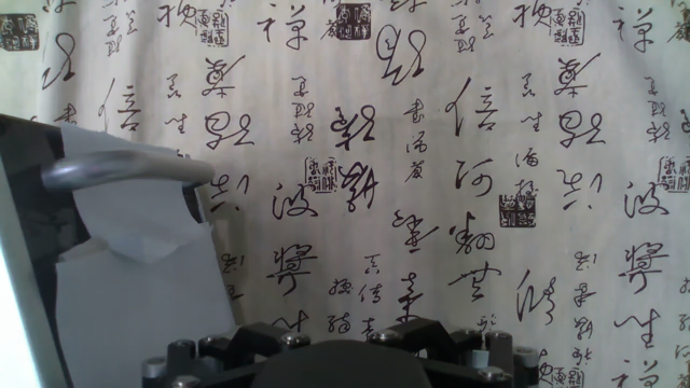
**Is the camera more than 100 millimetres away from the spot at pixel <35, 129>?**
Yes

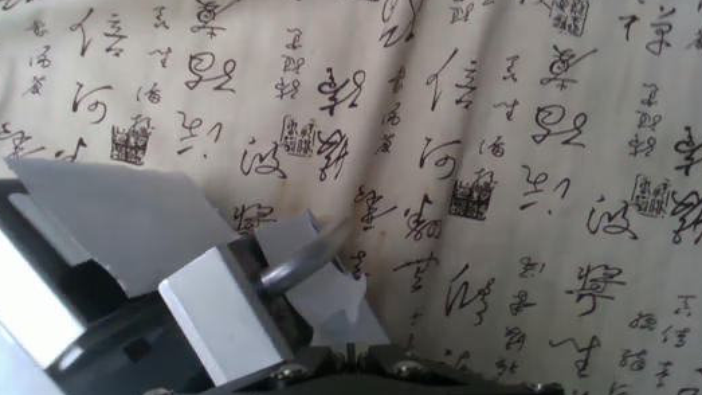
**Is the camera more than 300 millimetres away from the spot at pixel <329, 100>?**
Yes

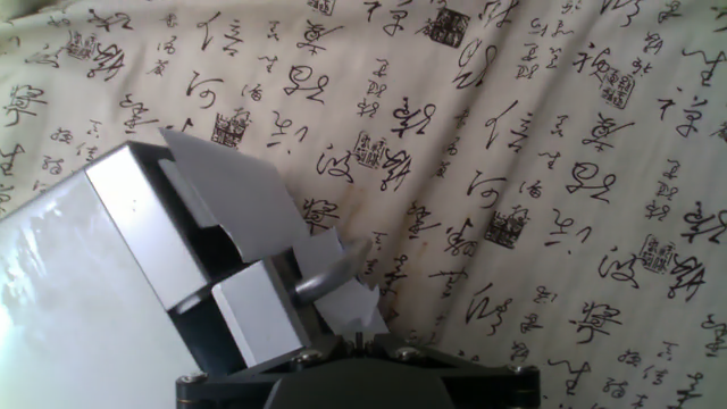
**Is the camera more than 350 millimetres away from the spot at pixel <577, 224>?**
Yes

